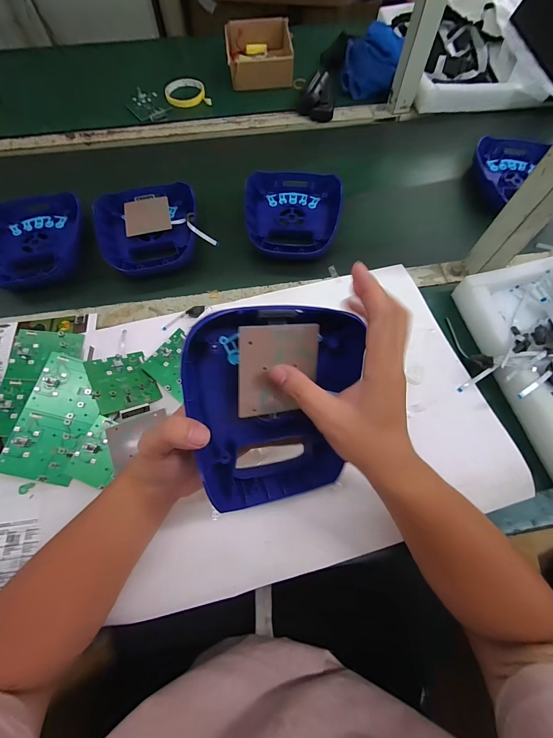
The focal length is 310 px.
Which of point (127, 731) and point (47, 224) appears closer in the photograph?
point (127, 731)

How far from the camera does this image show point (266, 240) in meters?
0.512

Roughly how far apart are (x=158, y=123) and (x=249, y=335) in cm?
66.2

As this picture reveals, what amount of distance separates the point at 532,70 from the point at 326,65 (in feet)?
1.397

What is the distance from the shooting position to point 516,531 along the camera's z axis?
1.137ft

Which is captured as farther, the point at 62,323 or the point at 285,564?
the point at 62,323

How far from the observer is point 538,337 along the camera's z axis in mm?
406

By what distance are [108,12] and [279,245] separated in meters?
1.728

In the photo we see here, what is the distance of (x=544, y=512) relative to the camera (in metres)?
0.352

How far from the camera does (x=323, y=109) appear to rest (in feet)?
2.080

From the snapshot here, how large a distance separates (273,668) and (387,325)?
382 millimetres

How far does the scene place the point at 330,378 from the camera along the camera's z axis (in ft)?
1.027

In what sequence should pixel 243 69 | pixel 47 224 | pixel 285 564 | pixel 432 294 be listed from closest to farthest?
pixel 285 564
pixel 432 294
pixel 47 224
pixel 243 69

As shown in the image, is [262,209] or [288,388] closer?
[288,388]

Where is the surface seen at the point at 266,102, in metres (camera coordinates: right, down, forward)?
(-0.022, -0.591, 0.687)

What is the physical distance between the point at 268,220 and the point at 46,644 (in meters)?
0.591

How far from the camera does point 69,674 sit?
1.343ft

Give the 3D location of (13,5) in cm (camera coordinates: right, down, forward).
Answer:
(-106.6, -146.7, 125.0)

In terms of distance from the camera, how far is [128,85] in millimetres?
672

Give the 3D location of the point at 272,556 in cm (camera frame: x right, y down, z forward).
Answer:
(-0.4, 20.9, 34.5)

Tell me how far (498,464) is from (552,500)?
66 mm

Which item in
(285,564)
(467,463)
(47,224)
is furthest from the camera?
(47,224)

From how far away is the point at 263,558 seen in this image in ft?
1.125
